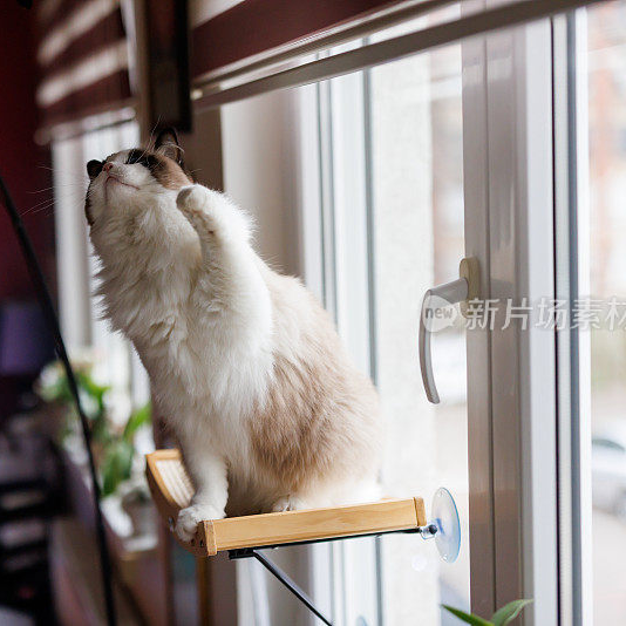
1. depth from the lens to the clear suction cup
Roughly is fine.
about 119 centimeters
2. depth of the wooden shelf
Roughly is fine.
about 117 centimeters
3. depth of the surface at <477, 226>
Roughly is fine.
about 122 centimeters
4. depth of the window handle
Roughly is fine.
about 120 centimeters
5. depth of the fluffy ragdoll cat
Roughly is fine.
about 115 centimeters
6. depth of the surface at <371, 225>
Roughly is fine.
about 151 centimeters
